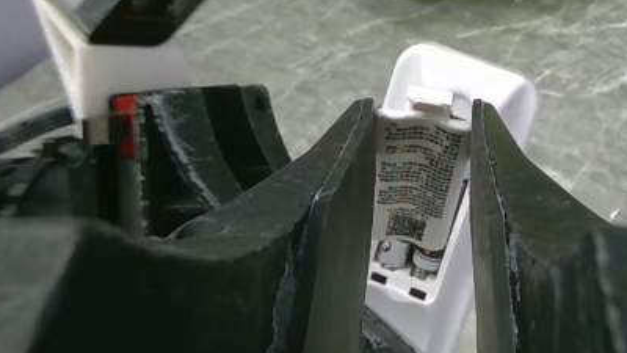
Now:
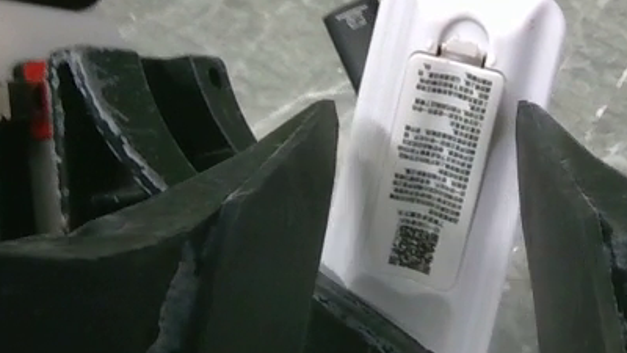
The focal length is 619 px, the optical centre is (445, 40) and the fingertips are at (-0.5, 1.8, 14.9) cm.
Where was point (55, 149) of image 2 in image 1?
[140, 170]
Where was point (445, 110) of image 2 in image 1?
[419, 149]
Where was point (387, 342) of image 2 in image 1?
[378, 337]
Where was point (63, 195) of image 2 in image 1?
[144, 204]
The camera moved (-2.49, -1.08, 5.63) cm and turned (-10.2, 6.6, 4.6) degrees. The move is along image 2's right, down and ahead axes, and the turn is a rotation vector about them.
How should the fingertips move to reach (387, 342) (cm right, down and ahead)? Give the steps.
In image 1: (378, 337)
Lens distortion: small
Corrected for the turn = (378, 337) rotated by (10.2, -6.6, -4.6) degrees = (330, 221)
Shift in y = 221 − 342 = -121 px
Pixels from centre = 221 − 40 = 181 px
Depth = (focal length × move down − pixels from centre × move ahead) / shift = (619 × (-1.08) − 181 × 5.63) / (-121) = (-668.52 − 1019.03) / (-121) = -1687.55 / (-121) = 13.9 cm
Right of the camera = (x − centre x) × depth / focal length = (387 − 445) × 13.9 / 619 = -1.3 cm
Down from the camera = (y − centre y) × depth / focal length = (342 − 40) × 13.9 / 619 = 6.8 cm
Offset = (right, down, depth) − fingertips = (-1.3, 6.8, 13.9) − (-0.5, 1.8, 14.9) = (-0.8, 5.0, -1.0) cm
Would closing now pinch that exact spot? no
